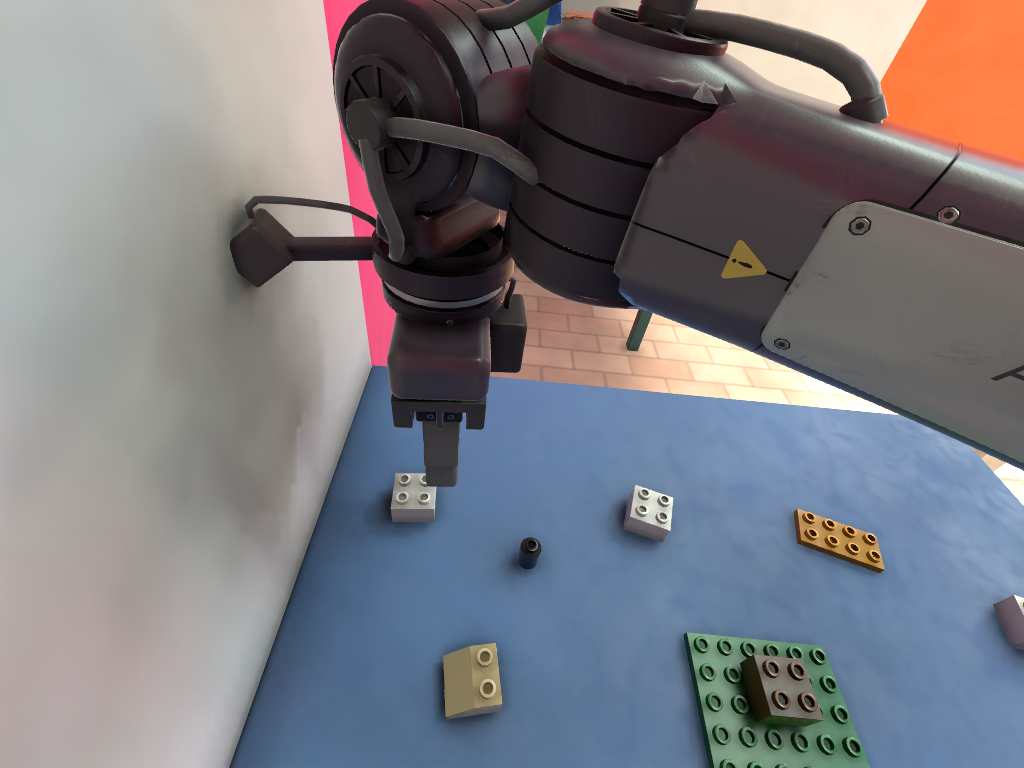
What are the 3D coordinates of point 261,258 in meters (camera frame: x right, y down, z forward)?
(-0.112, -0.056, 0.204)

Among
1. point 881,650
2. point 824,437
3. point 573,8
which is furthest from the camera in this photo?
point 573,8

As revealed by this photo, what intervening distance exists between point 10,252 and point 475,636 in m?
0.290

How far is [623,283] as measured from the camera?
0.151 metres

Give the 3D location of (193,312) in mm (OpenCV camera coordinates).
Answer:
(-124, -28, 178)

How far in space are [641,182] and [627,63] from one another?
0.096ft

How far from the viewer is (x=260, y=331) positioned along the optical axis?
9.14 inches

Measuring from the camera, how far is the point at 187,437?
18.1 cm

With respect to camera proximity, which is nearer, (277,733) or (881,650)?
(277,733)

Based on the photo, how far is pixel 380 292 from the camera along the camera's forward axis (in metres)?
0.522

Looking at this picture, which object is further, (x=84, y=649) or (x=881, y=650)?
(x=881, y=650)

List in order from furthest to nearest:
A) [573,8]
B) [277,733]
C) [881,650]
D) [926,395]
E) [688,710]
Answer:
1. [573,8]
2. [881,650]
3. [688,710]
4. [277,733]
5. [926,395]

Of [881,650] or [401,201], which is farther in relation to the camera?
[881,650]

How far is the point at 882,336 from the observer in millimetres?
114

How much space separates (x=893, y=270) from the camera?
0.106 meters

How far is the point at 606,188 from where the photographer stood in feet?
0.440

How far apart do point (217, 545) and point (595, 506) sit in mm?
267

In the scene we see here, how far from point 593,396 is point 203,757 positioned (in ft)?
1.257

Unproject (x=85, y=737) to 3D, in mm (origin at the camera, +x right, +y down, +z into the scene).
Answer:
(-135, 112, 144)

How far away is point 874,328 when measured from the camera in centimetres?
11.4

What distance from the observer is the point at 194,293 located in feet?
0.582

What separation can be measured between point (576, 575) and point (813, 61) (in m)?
0.314

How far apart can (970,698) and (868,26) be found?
3418 millimetres
